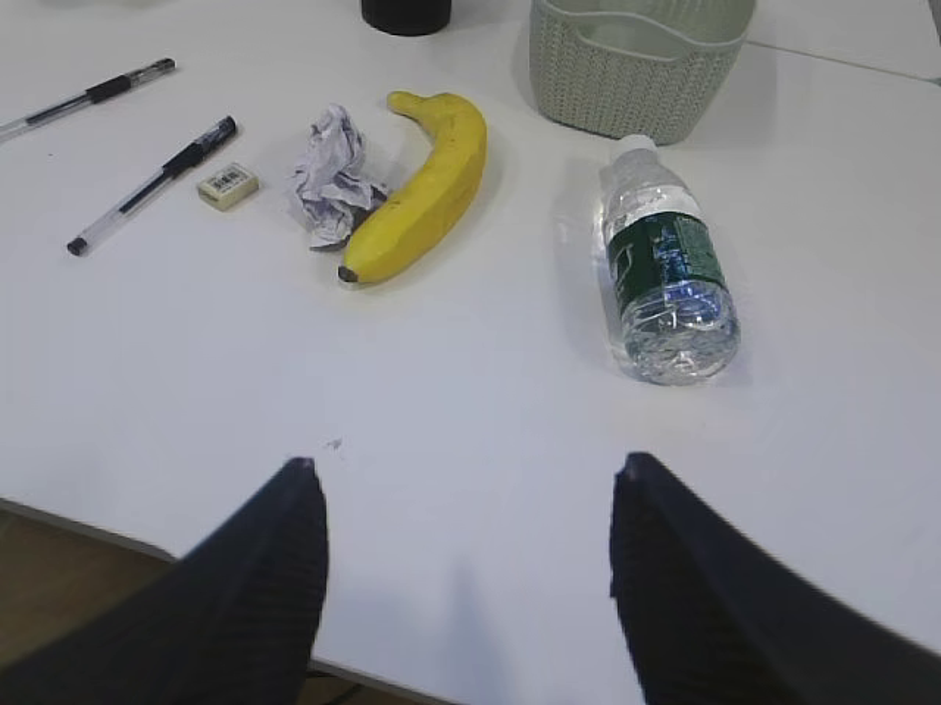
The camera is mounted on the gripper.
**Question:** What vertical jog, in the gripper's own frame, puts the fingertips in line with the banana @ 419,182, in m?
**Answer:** It's 0.031 metres down in the gripper's frame.

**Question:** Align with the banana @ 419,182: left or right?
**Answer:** I'd say left.

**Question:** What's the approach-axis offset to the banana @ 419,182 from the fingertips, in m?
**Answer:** Roughly 0.342 metres ahead of the tips.

